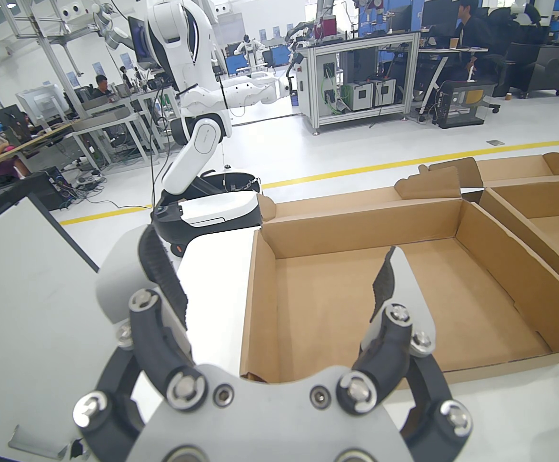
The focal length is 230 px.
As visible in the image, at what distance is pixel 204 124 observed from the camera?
1.176 metres

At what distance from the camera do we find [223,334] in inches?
11.96

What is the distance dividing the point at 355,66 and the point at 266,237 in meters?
3.481

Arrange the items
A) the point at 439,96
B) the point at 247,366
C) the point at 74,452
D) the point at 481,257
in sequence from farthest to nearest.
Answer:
the point at 439,96 → the point at 74,452 → the point at 481,257 → the point at 247,366

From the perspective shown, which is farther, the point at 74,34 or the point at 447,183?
the point at 74,34

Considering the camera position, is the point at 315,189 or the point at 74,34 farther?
the point at 74,34

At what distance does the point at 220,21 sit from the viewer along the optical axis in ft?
13.963

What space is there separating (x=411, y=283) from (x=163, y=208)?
150.0 cm

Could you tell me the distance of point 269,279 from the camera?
0.315m

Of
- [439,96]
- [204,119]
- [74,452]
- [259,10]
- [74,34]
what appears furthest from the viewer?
[259,10]

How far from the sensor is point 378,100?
2821 mm

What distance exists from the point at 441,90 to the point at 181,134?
283.7 centimetres

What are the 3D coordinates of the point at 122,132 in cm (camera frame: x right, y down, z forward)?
(-259.8, -163.0, 360.7)

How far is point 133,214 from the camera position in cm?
213.8

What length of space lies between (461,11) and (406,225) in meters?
3.713

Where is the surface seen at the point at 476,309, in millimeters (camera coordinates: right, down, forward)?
(235, 93, 263)

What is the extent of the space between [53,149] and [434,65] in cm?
510.6

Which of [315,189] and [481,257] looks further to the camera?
[315,189]

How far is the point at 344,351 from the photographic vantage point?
9.86 inches

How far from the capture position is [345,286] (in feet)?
1.051

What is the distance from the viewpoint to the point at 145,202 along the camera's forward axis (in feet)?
7.481

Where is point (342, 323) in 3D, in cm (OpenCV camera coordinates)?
(7.7, 11.4, 27.7)

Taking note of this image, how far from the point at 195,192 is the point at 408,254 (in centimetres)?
134.3
